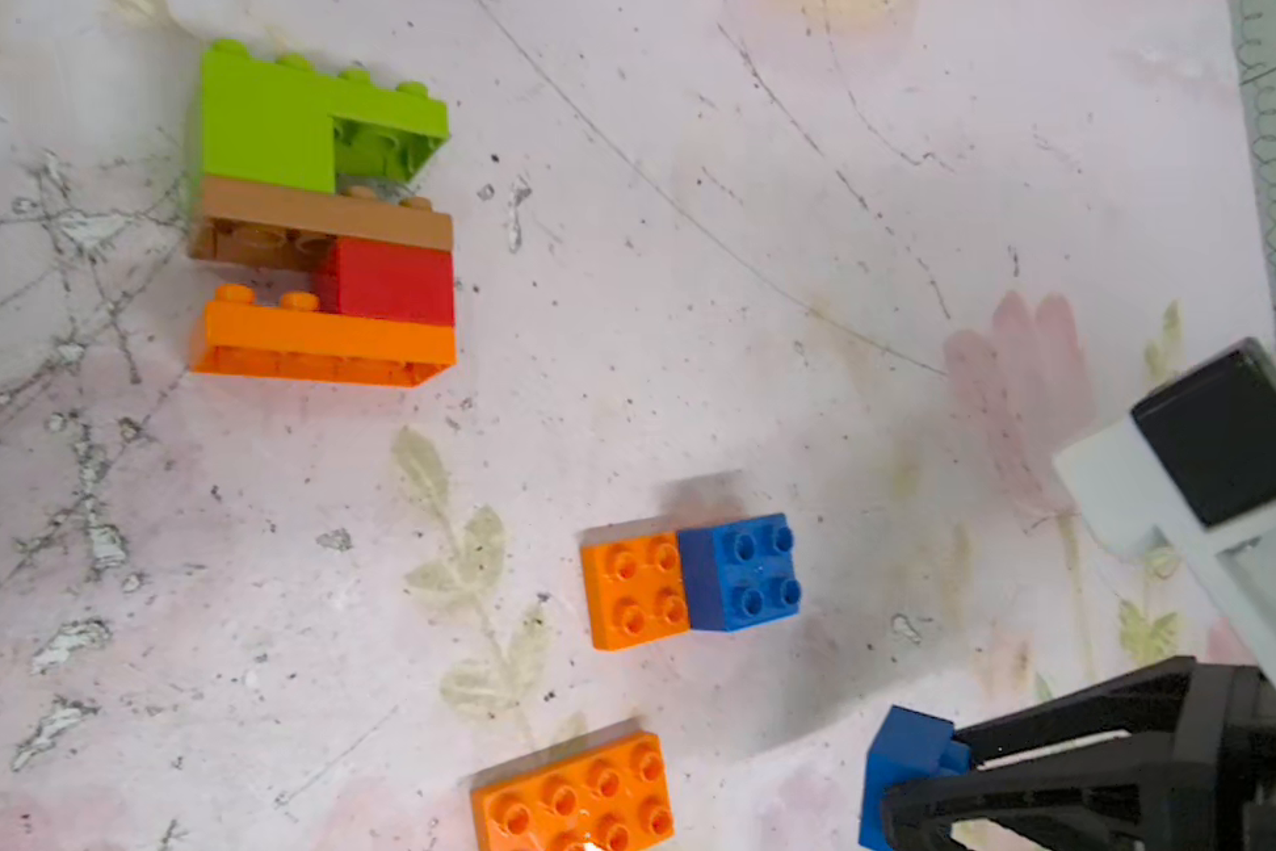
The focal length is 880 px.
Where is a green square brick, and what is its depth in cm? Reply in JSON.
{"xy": [259, 122], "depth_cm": 21.4}
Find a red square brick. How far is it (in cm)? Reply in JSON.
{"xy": [385, 279], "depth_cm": 22.7}
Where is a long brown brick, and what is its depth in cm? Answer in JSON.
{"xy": [319, 218], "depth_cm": 22.0}
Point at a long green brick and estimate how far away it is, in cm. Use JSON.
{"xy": [397, 116], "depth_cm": 23.1}
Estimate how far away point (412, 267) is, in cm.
23.0
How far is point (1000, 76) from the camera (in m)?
0.41
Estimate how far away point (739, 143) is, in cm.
33.1
